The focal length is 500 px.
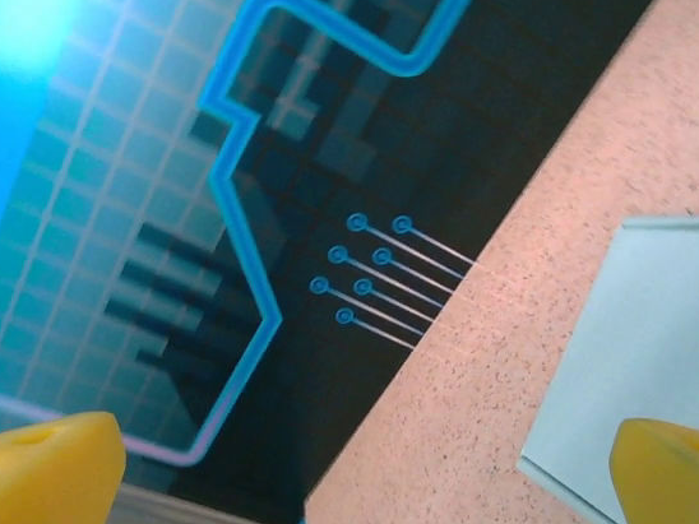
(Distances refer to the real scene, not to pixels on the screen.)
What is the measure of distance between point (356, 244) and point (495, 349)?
6.32 inches

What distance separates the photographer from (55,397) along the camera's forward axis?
514mm

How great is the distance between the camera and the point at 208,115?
419 mm

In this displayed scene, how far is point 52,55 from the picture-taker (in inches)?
15.36

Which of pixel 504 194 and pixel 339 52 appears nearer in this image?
pixel 339 52

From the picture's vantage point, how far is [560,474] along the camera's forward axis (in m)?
0.245

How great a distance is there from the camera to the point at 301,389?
1.761 ft

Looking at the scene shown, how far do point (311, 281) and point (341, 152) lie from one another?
12.8 cm

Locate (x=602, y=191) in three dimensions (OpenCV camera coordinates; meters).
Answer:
(0.191, -0.053, 0.369)

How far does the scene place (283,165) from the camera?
0.441 m

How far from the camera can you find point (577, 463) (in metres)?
0.239

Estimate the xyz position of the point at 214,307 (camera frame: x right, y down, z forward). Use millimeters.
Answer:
(-132, 45, 490)

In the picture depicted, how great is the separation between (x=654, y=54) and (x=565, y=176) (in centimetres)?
11.3

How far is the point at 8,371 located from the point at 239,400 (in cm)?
22.9

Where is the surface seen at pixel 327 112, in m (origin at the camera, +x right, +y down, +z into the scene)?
(-0.019, -0.128, 0.426)

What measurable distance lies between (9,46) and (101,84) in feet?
0.227

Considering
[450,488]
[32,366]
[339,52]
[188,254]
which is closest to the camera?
[450,488]

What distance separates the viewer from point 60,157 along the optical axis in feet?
1.382

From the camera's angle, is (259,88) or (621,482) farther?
(259,88)

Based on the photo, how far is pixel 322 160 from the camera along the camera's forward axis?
1.449 feet

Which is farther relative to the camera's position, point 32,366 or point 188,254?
point 32,366

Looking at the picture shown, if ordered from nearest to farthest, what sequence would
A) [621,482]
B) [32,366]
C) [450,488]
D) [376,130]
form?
[621,482]
[450,488]
[376,130]
[32,366]

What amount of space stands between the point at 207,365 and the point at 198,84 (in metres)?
0.275
